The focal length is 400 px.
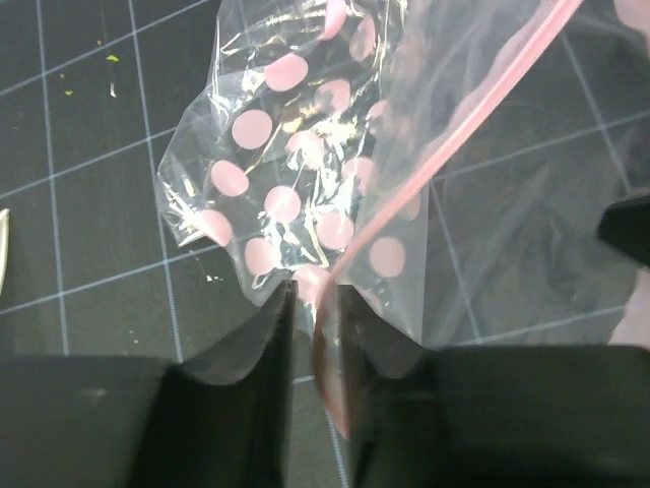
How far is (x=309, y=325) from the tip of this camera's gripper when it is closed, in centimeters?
12.3

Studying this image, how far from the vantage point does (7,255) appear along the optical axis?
0.353m

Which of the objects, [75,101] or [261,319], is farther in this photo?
[75,101]

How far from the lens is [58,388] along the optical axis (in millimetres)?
33

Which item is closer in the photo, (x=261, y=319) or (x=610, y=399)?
(x=610, y=399)

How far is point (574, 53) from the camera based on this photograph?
25.6cm

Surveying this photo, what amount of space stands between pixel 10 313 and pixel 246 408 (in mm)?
382

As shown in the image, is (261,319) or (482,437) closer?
(482,437)

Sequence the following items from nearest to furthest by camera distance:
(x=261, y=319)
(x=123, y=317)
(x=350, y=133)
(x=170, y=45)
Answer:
(x=261, y=319) < (x=350, y=133) < (x=123, y=317) < (x=170, y=45)

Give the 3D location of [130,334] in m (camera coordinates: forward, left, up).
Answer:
(0.308, 0.152, -0.069)

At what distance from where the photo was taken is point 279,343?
0.109 metres

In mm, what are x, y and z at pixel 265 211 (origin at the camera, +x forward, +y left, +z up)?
(290, 44, 25)

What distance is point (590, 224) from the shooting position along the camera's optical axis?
0.783 feet

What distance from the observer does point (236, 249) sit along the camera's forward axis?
29.2 centimetres

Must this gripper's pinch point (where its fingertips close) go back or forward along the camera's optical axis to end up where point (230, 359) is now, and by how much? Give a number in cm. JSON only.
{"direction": "back", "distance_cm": 6.7}

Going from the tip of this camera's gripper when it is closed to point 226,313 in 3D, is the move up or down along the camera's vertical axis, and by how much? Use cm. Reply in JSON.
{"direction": "down", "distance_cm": 3.1}

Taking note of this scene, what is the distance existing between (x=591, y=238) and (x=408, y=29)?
18.8 cm

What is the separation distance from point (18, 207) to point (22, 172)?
0.034 metres

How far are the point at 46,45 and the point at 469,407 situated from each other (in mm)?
495

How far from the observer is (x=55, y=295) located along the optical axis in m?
0.333

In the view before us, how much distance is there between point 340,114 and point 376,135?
3.2 centimetres

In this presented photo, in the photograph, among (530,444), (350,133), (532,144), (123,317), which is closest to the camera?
(530,444)

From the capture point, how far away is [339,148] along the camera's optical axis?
28.3 centimetres

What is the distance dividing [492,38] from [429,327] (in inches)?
7.94

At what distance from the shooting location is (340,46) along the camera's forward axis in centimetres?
29.5

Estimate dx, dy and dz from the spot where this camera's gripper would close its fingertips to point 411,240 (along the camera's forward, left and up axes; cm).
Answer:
(11.4, -6.0, 2.2)

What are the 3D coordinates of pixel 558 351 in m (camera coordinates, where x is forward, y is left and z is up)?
(0.035, -0.020, -0.009)
